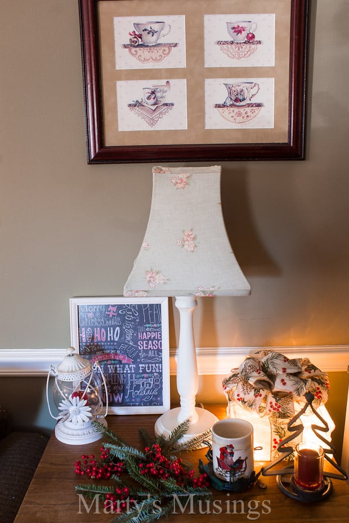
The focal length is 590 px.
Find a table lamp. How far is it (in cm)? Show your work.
Position in the image: (187, 271)
Endpoints: (187, 168), (187, 438)
Apparent size = 438 − 168 = 270 px
Real size ≈ 50.5 cm
Distance = focal length × real size ÷ apparent size = 590 × 50.5 ÷ 270 = 110.4 cm
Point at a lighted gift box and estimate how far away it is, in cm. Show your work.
Position in the image: (276, 398)
Endpoints: (231, 373), (333, 429)
Apparent size = √((333 − 231)² + (429 − 373)²) = 116 px
Real size ≈ 23.1 cm
Distance = focal length × real size ÷ apparent size = 590 × 23.1 ÷ 116 = 117.5 cm
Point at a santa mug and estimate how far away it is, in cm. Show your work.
Position in the image: (232, 449)
Endpoints: (232, 418), (232, 482)
Apparent size = 482 − 418 = 64 px
Real size ≈ 11.7 cm
Distance = focal length × real size ÷ apparent size = 590 × 11.7 ÷ 64 = 107.9 cm
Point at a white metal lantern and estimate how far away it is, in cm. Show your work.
Position in the image: (77, 398)
Endpoints: (72, 347), (80, 443)
Apparent size = √((80 − 72)² + (443 − 347)²) = 96 px
Real size ≈ 20.3 cm
Distance = focal length × real size ÷ apparent size = 590 × 20.3 ÷ 96 = 124.8 cm
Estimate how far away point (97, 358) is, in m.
1.341
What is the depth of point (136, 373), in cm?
133.9
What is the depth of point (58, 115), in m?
1.286
